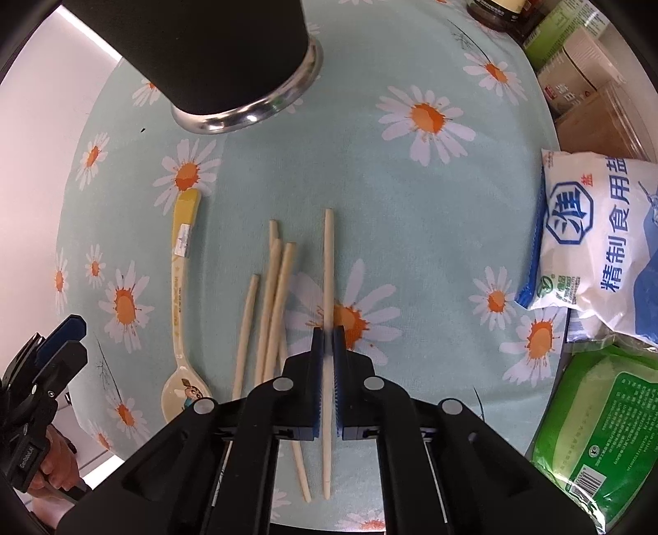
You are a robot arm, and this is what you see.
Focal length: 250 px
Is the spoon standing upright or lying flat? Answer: Lying flat
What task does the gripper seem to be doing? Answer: Picking up chopsticks
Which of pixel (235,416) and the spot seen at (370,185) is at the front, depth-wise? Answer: Pixel (235,416), by the look of it.
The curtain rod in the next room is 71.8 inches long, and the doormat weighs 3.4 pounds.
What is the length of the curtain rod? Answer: The curtain rod is 71.8 inches long.
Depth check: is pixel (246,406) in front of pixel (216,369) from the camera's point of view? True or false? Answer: True
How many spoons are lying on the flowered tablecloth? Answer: One
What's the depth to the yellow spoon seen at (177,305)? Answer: Looks like 126 mm.
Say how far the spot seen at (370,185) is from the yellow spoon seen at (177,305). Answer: I'd say 126 mm.
